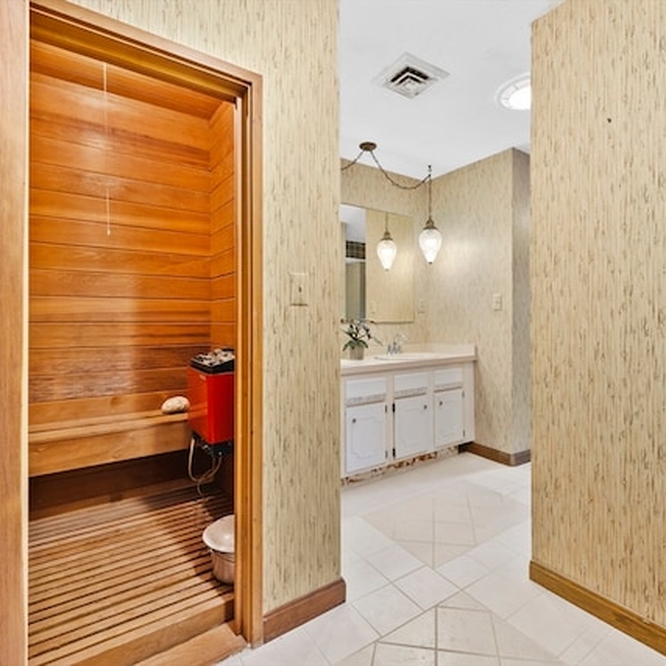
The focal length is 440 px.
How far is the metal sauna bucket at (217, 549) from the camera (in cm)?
178.4
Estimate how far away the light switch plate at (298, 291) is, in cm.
165.9
